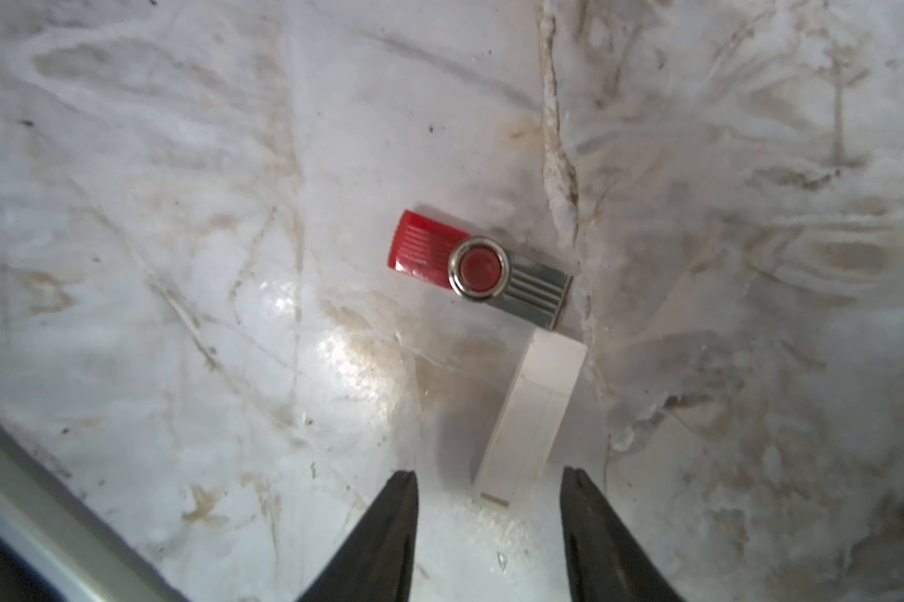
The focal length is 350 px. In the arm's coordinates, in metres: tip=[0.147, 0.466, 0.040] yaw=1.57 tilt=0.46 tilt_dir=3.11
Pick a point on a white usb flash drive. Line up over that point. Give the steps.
White usb flash drive: at (531, 415)
Going straight down, the gripper lands at: (493, 465)
Offset right in the picture ≈ 0.012 m
Offset up in the picture ≈ 0.015 m
Picture right, in the arm's axes = (cos(yaw), sin(yaw)) = (cos(1.57), sin(1.57)) = (0.001, 1.000)
Picture up, in the arm's axes = (-sin(yaw), cos(yaw)) = (-1.000, 0.001)
Move = offset right × picture right + offset up × picture up = 0.012 × (0.001, 1.000) + 0.015 × (-1.000, 0.001) = (-0.015, 0.012) m
Target = tip + move = (0.147, 0.466) + (-0.015, 0.012) = (0.132, 0.478) m
Length of the move = √((-0.015)² + 0.012²) = 0.019 m
Lined up before the move (within 0.02 m)? 0.019 < 0.02, so yes
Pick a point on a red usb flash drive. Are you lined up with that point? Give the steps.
Red usb flash drive: at (477, 262)
Going straight down, the gripper lands at: (493, 465)
Offset right in the picture ≈ -0.005 m
Offset up in the picture ≈ 0.058 m
Picture right, in the arm's axes = (cos(yaw), sin(yaw)) = (cos(1.57), sin(1.57)) = (0.001, 1.000)
Picture up, in the arm's axes = (-sin(yaw), cos(yaw)) = (-1.000, 0.001)
Move = offset right × picture right + offset up × picture up = -0.005 × (0.001, 1.000) + 0.058 × (-1.000, 0.001) = (-0.058, -0.005) m
Target = tip + move = (0.147, 0.466) + (-0.058, -0.005) = (0.089, 0.461) m
Length of the move = √((-0.058)² + (-0.005)²) = 0.058 m
Lined up (within 0.02 m)? 0.058 ≥ 0.02, so no
